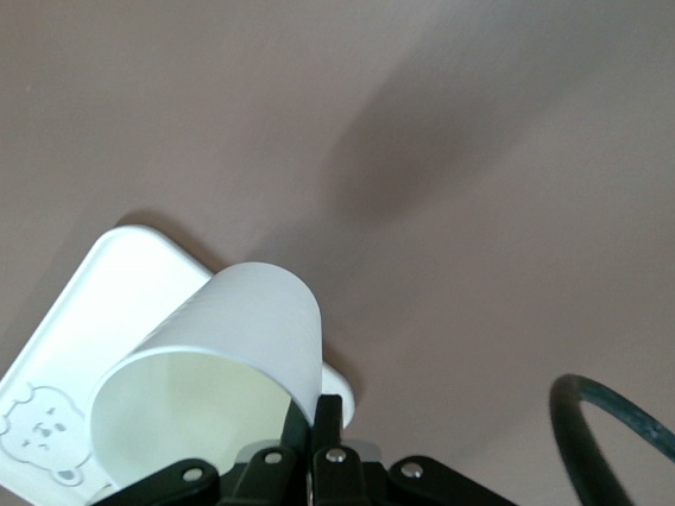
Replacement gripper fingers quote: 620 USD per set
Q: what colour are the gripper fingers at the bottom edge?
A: black
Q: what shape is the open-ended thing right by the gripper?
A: roughly cylindrical
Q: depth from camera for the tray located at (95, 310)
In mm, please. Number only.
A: 344
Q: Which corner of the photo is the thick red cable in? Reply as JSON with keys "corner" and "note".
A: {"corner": "bottom right", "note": "the cable is dark, not red"}
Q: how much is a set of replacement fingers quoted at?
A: A set of replacement gripper fingers is quoted at 620 USD.
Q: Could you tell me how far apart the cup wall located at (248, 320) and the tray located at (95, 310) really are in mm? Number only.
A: 245
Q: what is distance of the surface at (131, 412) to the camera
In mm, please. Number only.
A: 162
